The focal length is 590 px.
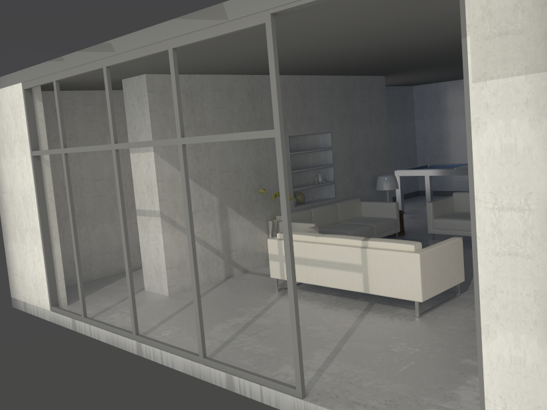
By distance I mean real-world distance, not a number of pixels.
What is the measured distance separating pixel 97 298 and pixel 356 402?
13.1 ft

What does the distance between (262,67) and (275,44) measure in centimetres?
320

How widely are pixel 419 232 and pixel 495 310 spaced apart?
6481 mm

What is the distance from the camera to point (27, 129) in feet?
20.5

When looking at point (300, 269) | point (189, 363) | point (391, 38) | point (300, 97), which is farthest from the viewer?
point (300, 97)

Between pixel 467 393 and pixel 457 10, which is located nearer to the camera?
pixel 467 393

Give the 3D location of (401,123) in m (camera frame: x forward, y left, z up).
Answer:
(13.02, -2.82, 1.80)

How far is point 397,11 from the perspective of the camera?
4.04 m

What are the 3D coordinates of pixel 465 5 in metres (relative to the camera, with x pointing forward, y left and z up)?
(2.72, -0.89, 0.92)

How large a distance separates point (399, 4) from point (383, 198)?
6.13 m

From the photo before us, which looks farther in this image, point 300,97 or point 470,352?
point 300,97

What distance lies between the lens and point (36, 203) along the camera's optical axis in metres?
6.34

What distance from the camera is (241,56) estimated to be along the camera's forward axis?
5.61 metres

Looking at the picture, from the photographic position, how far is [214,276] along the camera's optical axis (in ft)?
23.6

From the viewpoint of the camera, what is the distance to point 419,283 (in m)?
5.20

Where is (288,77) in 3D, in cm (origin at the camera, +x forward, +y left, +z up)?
(802, -20, 175)

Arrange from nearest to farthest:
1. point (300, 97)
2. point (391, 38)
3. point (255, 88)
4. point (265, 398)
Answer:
point (265, 398) < point (391, 38) < point (255, 88) < point (300, 97)

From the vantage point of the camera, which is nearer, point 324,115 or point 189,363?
point 189,363

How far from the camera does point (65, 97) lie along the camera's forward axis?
293 inches

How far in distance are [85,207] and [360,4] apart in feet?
17.0

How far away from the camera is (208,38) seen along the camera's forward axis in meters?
4.02

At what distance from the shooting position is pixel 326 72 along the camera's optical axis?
8.14 metres

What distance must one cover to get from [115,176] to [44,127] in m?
1.79
